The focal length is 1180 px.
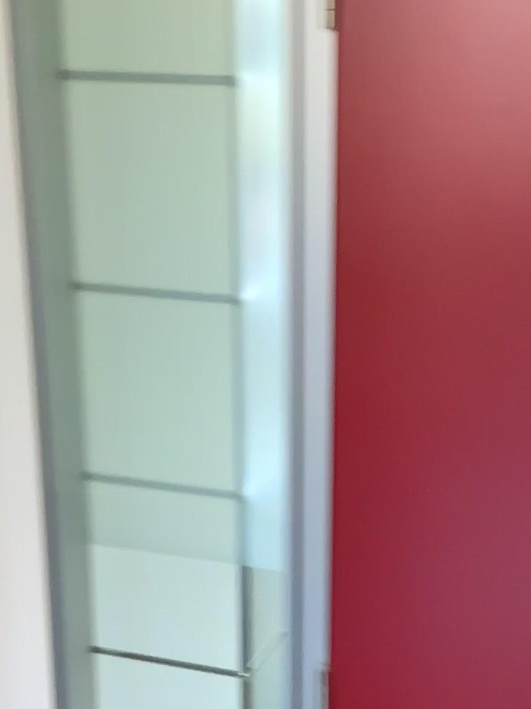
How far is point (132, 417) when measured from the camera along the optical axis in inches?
82.8

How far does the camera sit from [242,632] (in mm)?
2179

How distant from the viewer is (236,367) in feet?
6.66

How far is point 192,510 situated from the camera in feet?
6.96

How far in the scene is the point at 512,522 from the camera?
1771 millimetres

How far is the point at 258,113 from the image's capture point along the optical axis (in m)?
1.86

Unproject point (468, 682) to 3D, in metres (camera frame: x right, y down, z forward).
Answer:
(0.32, 0.53, 1.87)

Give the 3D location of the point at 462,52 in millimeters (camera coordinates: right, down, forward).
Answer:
(275, -420, 1642)

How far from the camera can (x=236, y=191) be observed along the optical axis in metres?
1.94

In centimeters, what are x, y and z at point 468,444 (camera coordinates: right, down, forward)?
(31, 14, 177)

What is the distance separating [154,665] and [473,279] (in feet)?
3.27

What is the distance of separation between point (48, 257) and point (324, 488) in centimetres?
64

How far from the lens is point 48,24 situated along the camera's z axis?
6.54ft

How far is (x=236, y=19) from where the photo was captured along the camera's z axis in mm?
1869
